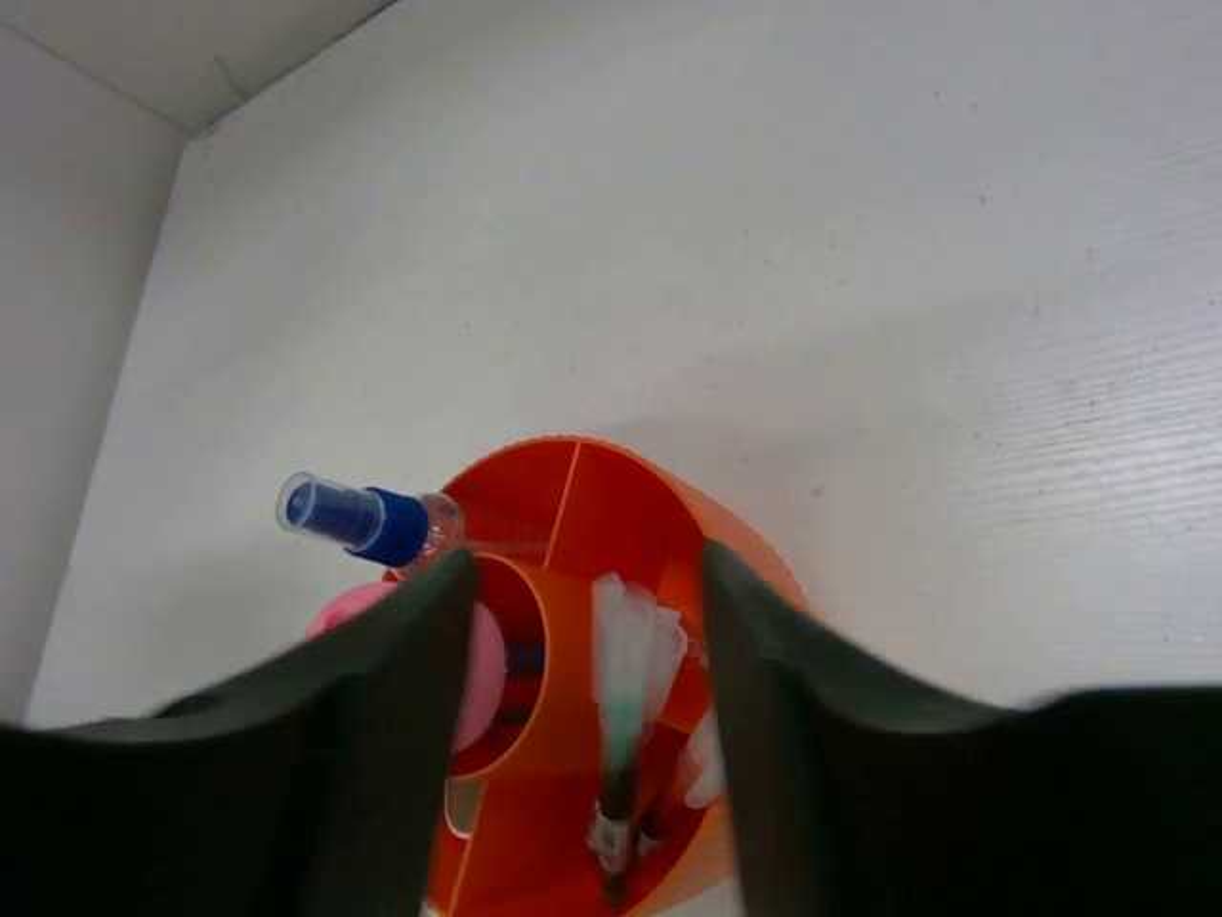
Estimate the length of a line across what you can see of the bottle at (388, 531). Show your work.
Actual span ≈ 5.6 cm
Edge pixels: (277, 514), (462, 543)
Span in the image = √((462 − 277)² + (543 − 514)²) = 187 px
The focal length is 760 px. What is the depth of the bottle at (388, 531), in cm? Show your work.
Distance = focal length × actual span / span in the image = 760 × 5.6 / 187 = 22.8 cm
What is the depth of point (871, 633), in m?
0.265
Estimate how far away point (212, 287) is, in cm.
64.0
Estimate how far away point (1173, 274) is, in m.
0.246
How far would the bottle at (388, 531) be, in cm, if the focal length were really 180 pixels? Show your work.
Distance = focal length × actual span / span in the image = 180 × 5.6 / 187 = 5.4 cm
